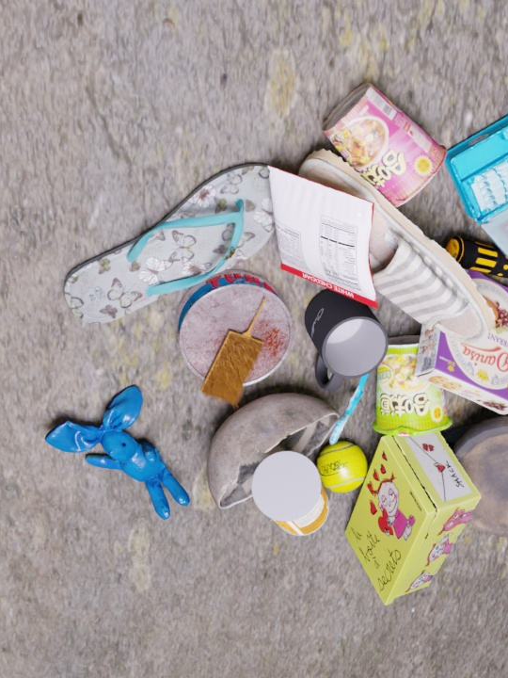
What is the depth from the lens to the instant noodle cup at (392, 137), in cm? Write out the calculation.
Edges: (338, 103), (427, 184)
Actual size across the line of sight ~ 12.8 cm
Apparent size = sqrt((427 - 338)**2 + (184 - 103)**2) = 120 px
Focal length ~ 860 px
Depth = focal length * actual size / apparent size = 860 * 12.8 / 120 = 91.7 cm
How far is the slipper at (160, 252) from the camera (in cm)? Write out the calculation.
Edges: (78, 317), (270, 190)
Actual size across the line of sight ~ 24.9 cm
Apparent size = sqrt((270 - 78)**2 + (317 - 190)**2) = 230 px
Depth = focal length * actual size / apparent size = 860 * 24.9 / 230 = 93.1 cm
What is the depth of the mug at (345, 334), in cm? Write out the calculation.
Edges: (332, 291), (332, 391)
Actual size across the line of sight ~ 11.8 cm
Apparent size = 391 - 291 = 100 px
Depth = focal length * actual size / apparent size = 860 * 11.8 / 100 = 101.5 cm
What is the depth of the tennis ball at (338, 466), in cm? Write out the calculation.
Edges: (341, 439), (341, 493)
Actual size across the line of sight ~ 6.9 cm
Apparent size = 493 - 439 = 54 px
Depth = focal length * actual size / apparent size = 860 * 6.9 / 54 = 109.9 cm
